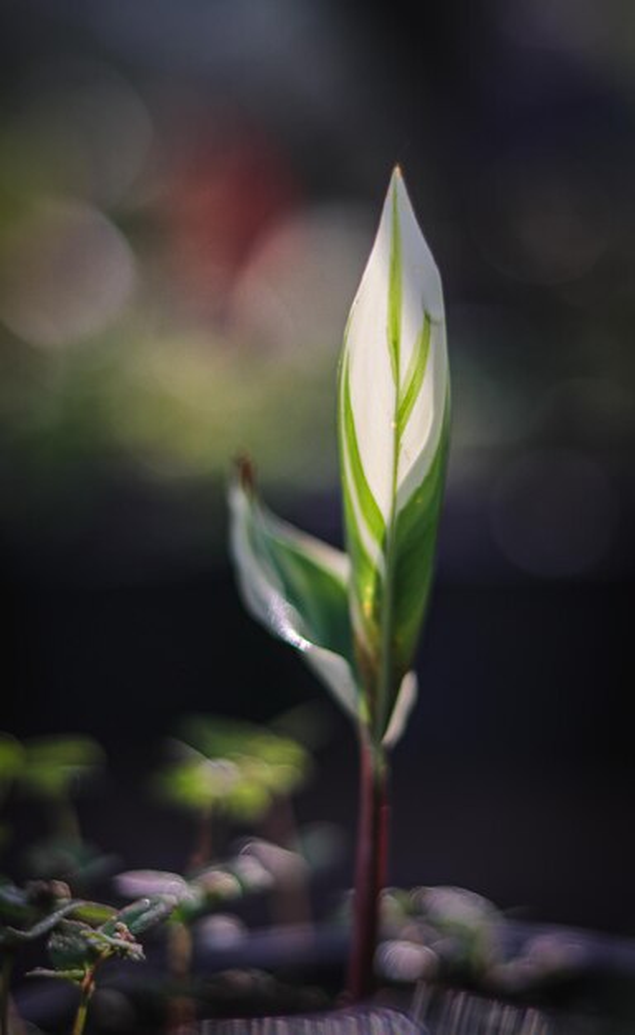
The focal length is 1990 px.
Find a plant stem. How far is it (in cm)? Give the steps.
Location: (367, 868)
Edge pixels: (358, 1001), (367, 739)
Span in the image = sqrt((367 - 358)**2 + (1001 - 739)**2) = 262 px
Actual span ~ 3.6 cm
Depth = focal length * actual span / span in the image = 1990 * 3.6 / 262 = 27.3 cm
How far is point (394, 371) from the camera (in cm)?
25.4
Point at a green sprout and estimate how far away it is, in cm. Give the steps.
Location: (382, 533)
Edge pixels: (349, 989), (396, 176)
Span in the image = sqrt((396 - 349)**2 + (989 - 176)**2) = 814 px
Actual span ~ 10.7 cm
Depth = focal length * actual span / span in the image = 1990 * 10.7 / 814 = 26.2 cm
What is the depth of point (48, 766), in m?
0.299
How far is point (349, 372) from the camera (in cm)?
25.8
